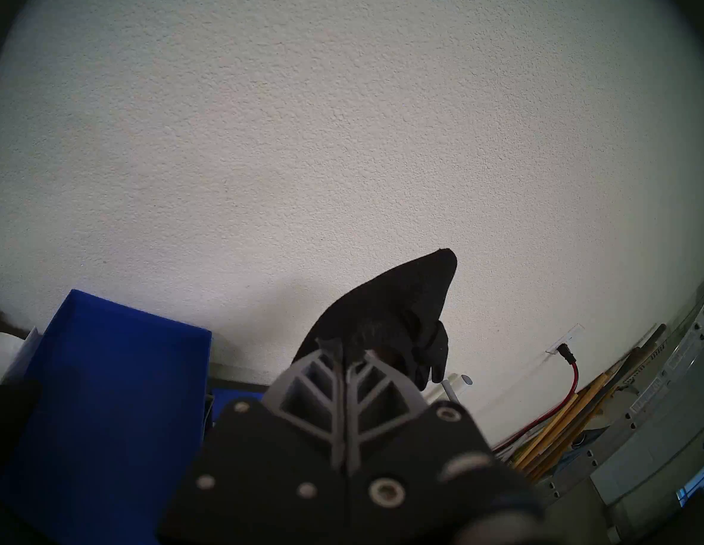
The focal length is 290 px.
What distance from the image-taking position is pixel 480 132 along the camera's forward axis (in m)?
0.295

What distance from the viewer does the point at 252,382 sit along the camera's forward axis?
46.3cm

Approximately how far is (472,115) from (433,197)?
0.095m

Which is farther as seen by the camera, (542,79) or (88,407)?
(542,79)

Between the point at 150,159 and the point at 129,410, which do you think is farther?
the point at 129,410

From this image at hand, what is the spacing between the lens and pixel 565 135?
32.3 centimetres

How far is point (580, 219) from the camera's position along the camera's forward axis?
433mm

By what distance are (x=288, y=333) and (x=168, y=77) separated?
1.078 ft

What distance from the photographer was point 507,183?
348 mm

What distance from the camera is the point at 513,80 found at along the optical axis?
265 millimetres

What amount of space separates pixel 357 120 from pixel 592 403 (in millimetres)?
1767

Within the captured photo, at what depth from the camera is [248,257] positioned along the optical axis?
0.315 meters

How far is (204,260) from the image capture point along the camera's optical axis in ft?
0.992

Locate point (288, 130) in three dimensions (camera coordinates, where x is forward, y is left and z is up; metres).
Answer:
(0.246, 0.055, 0.126)

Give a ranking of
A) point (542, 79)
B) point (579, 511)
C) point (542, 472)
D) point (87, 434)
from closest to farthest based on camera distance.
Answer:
point (87, 434) < point (542, 79) < point (542, 472) < point (579, 511)

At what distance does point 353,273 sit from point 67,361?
1.097 ft

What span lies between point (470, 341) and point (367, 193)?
1.351 ft

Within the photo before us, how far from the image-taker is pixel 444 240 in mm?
378

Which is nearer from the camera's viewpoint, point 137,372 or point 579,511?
point 137,372

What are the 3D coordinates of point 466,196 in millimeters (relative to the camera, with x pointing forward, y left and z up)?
(343, -138, 92)

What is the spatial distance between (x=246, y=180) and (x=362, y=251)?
6.17 inches

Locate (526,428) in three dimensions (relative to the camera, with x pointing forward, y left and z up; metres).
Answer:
(1.307, -0.867, -0.768)

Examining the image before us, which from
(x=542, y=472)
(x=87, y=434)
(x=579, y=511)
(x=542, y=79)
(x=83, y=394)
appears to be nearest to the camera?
(x=87, y=434)
